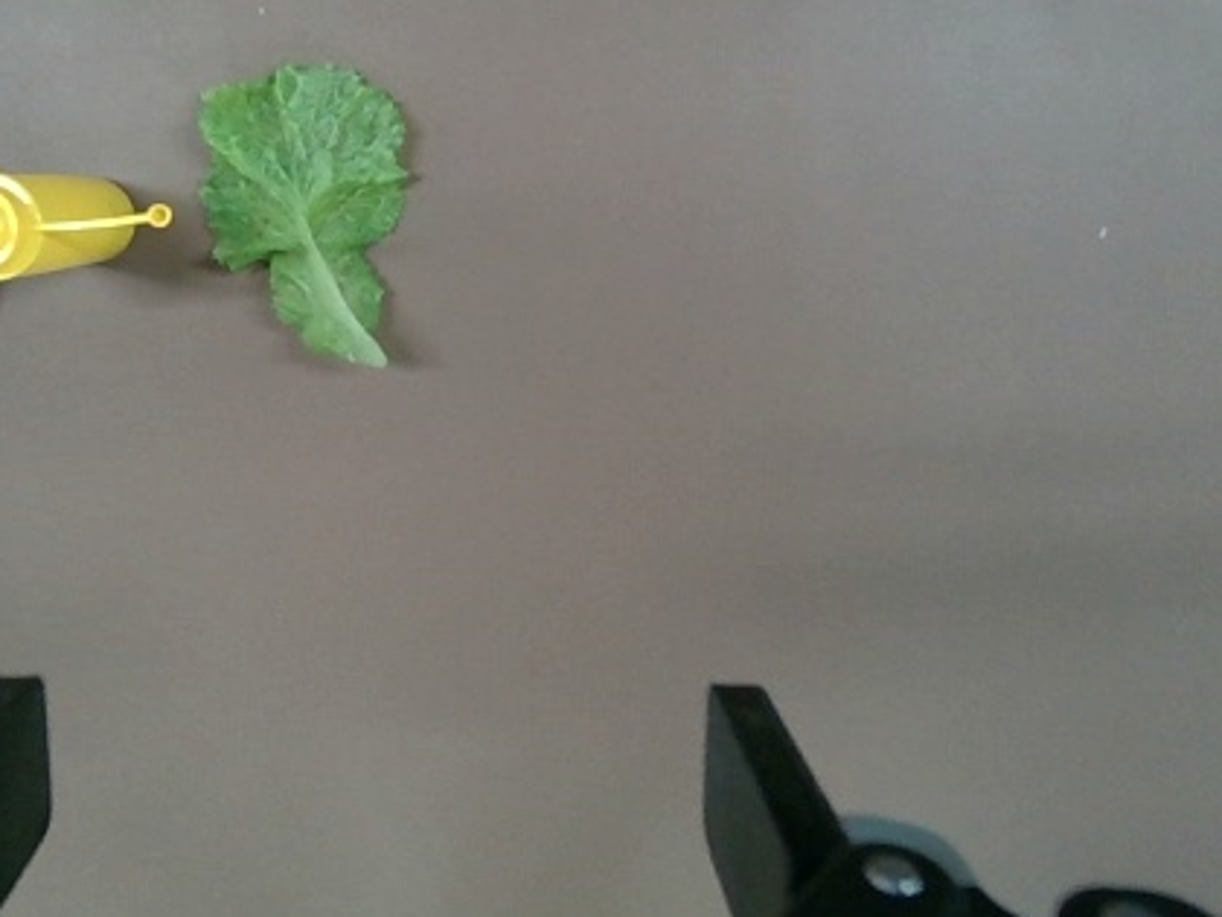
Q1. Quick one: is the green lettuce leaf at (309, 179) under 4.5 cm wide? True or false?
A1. False.

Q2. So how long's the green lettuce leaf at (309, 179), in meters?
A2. 0.149

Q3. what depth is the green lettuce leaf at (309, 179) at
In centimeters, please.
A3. 60.9

